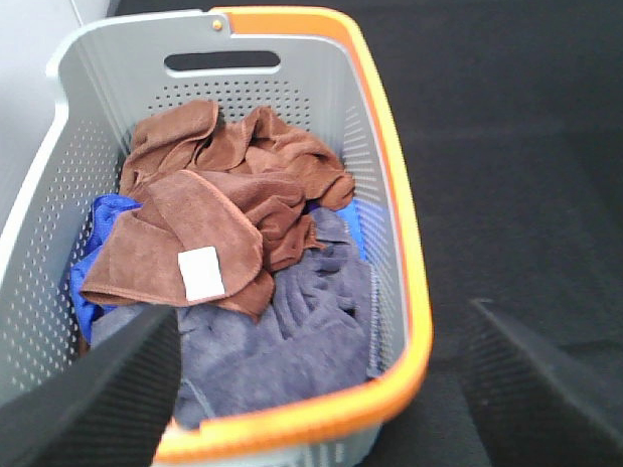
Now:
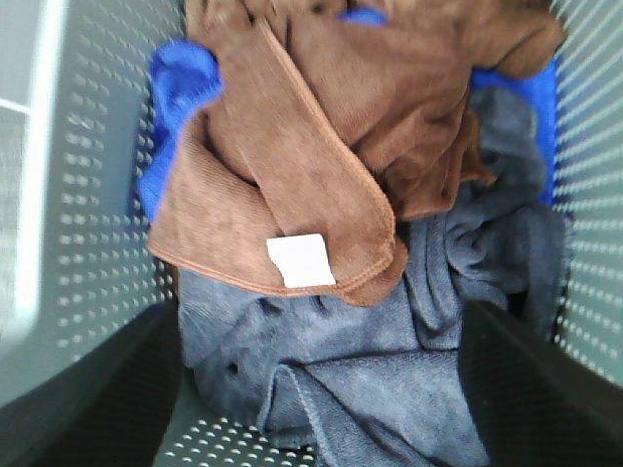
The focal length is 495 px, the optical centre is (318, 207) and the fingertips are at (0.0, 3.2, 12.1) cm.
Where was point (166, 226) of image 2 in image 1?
[100, 269]
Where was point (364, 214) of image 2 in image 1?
[243, 242]
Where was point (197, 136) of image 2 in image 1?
[129, 216]
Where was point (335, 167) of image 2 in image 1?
[224, 214]
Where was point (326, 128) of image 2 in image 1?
[219, 193]
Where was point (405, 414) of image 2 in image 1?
[278, 387]
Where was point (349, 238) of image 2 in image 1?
[233, 259]
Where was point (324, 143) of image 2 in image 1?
[217, 201]
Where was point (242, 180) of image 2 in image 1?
[160, 228]
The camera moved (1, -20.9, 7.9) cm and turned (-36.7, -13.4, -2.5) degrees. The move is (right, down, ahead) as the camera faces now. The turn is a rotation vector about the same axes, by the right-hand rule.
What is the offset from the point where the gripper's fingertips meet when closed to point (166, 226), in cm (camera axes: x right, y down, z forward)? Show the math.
Same point in image 1: (100, 269)
Lens distortion: small
Without the rotation = (100, 269) rotated by (36.7, 13.4, 2.5) degrees = (215, -75)
Shift in y = -75 − 226 = -301 px
Pixels from centre = -75 − 207 = -282 px
Depth = (focal length × move down − pixels from centre × move ahead) ÷ shift = (495 × (-20.9) − (-282) × 7.9) ÷ (-301) = (-10345.5 − (-2227.8)) ÷ (-301) = -8117.7 ÷ (-301) = 27.0 cm
Right of the camera = (x − centre x) × depth ÷ focal length = (166 − 318) × 27.0 ÷ 495 = -8.3 cm
Down from the camera = (y − centre y) × depth ÷ focal length = (226 − 207) × 27.0 ÷ 495 = 1.0 cm
Offset = (right, down, depth) − fingertips = (-8.3, 1.0, 27.0) − (0.0, 3.2, 12.1) = (-8.3, -2.2, 14.9) cm
Between the fingers? no
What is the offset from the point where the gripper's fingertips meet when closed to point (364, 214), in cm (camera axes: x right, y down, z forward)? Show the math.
Same point in image 1: (243, 242)
Lens distortion: small
Without the rotation = (243, 242) rotated by (36.7, 13.4, 2.5) degrees = (367, -112)
Shift in y = -112 − 214 = -326 px
Pixels from centre = -112 − 207 = -319 px
Depth = (focal length × move down − pixels from centre × move ahead) ÷ shift = (495 × (-20.9) − (-319) × 7.9) ÷ (-326) = (-10345.5 − (-2520.1)) ÷ (-326) = -7825.4 ÷ (-326) = 24.0 cm
Right of the camera = (x − centre x) × depth ÷ focal length = (364 − 318) × 24.0 ÷ 495 = 2.2 cm
Down from the camera = (y − centre y) × depth ÷ focal length = (214 − 207) × 24.0 ÷ 495 = 0.3 cm
Offset = (right, down, depth) − fingertips = (2.2, 0.3, 24.0) − (0.0, 3.2, 12.1) = (2.2, -2.9, 11.9) cm
Between the fingers? no
